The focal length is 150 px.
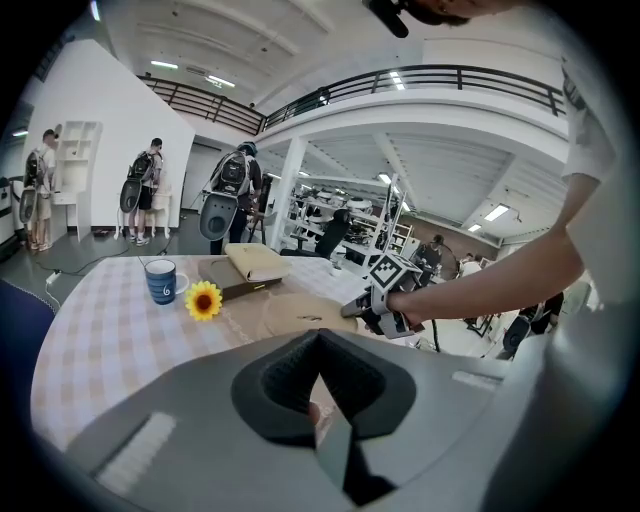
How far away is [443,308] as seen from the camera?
198 millimetres

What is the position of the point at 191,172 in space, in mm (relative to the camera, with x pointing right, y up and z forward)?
(-3932, 2541, 3445)

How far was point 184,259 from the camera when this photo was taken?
0.472 m

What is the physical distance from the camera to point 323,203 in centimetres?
232.3

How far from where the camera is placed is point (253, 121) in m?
3.511

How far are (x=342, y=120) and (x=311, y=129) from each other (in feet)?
2.240

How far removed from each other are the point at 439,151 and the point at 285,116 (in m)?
3.720

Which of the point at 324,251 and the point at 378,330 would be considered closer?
the point at 378,330

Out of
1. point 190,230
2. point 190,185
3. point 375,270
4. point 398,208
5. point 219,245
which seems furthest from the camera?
point 190,185

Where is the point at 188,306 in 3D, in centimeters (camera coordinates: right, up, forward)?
(-30.5, -11.9, 27.5)

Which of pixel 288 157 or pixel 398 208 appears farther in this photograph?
pixel 288 157

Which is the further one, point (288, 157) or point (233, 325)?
point (288, 157)

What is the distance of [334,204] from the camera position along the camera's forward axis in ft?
6.799

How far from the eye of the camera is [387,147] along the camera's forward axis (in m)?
2.188

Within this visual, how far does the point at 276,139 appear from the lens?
9.784 ft

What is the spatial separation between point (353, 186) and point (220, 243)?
6.790 ft

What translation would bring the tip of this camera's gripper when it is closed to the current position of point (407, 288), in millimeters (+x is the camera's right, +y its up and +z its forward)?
(170, -14, 170)

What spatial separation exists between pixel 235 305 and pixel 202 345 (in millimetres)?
149

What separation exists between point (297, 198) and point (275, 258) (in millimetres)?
2302

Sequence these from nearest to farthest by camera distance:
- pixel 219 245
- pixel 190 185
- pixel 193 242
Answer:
pixel 219 245 → pixel 193 242 → pixel 190 185

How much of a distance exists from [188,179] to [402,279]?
19.051ft

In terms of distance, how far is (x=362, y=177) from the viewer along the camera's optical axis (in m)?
4.686

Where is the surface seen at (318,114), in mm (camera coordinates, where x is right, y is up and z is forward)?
(-27, 2370, 1993)

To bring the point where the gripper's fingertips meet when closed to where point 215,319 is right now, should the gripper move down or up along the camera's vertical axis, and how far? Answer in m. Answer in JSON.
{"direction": "down", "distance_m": 0.101}

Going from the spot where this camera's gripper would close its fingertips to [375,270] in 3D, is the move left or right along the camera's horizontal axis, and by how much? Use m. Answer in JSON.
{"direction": "right", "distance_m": 0.106}

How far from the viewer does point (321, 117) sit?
2051 millimetres

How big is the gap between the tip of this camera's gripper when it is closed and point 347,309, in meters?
0.254
